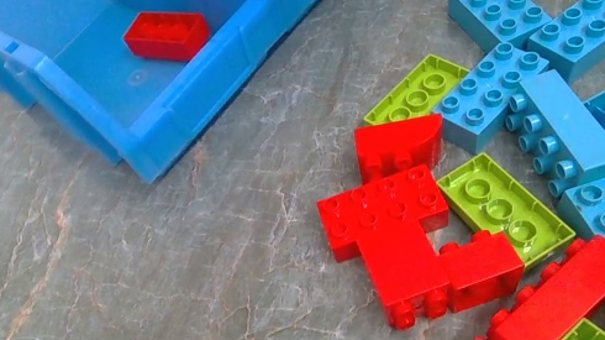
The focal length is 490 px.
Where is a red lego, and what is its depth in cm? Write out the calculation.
Location: (171, 37)
Edges: (165, 60), (167, 12)
Size in the image = sqrt((167 - 165)^2 + (60 - 12)^2) = 48 px
Actual size: about 3.8 cm
Depth = focal length * actual size / size in the image = 490 * 3.8 / 48 = 38.8 cm
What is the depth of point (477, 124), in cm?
26.6
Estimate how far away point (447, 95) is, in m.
0.278
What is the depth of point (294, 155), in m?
0.320
